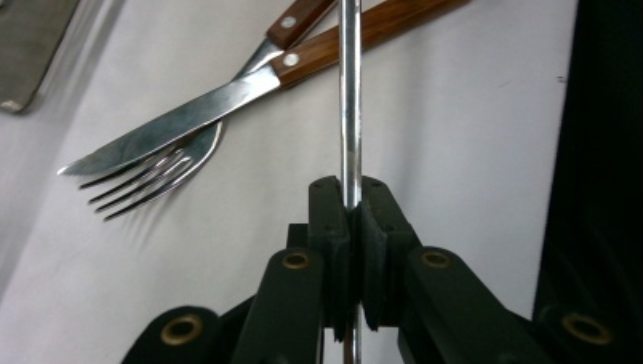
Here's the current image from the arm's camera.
Q: From the camera's point of view, is the spot at pixel (32, 107) or the spot at pixel (626, 90) farther away?
A: The spot at pixel (32, 107) is the farther one.
Q: Could you work out the distance between the spot at pixel (576, 146) and the crossed knife at (176, 125)?
A: About 17.9 centimetres, straight-line.
Q: What is the depth value of the crossed knife at (176, 125)?
A: Somewhere near 15.5 centimetres.
Q: Who is nearer to the camera, the spot at pixel (627, 72) or the spot at pixel (331, 300)?
A: Pretty sure it's the spot at pixel (331, 300).
Q: How far away does the spot at pixel (576, 146) sit from the point where this was shot?
A: Approximately 15.5 centimetres.
Q: Tell me the distance from the viewpoint to the spot at pixel (210, 131).
A: 15.6 centimetres from the camera.
Q: Guess how far the spot at pixel (122, 313) is from the lens.
A: 14.4 centimetres or so.
Q: Can you measure the spot at pixel (331, 300) to the spot at pixel (210, 131)?
A: Somewhere around 10.7 centimetres.
